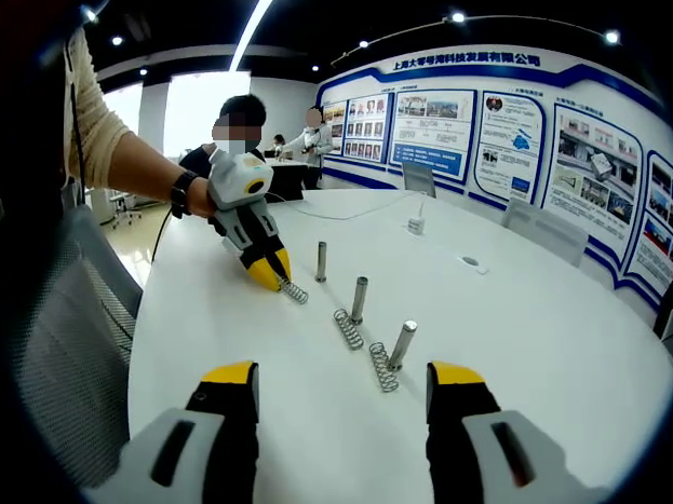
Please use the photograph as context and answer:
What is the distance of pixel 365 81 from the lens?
9.129 ft

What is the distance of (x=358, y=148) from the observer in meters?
3.30

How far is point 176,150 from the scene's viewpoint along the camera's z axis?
311.6cm

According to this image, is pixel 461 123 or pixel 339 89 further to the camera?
pixel 339 89

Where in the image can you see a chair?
(69, 348)

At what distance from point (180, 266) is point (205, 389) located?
0.33 meters

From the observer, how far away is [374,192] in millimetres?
1013

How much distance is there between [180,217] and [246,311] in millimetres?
194

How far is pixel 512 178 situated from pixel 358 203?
170.7 centimetres

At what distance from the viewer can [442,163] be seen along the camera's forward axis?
2129 mm

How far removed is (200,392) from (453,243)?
0.59m

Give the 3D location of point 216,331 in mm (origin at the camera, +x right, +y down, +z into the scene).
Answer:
(-131, 86, 212)

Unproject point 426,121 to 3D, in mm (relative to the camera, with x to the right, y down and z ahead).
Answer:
(1008, -1504, 2149)

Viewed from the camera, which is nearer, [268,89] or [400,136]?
[400,136]

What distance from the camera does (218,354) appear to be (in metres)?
0.19

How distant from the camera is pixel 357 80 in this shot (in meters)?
2.92

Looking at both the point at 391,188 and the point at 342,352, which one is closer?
the point at 342,352

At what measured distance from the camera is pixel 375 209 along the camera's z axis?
726 millimetres
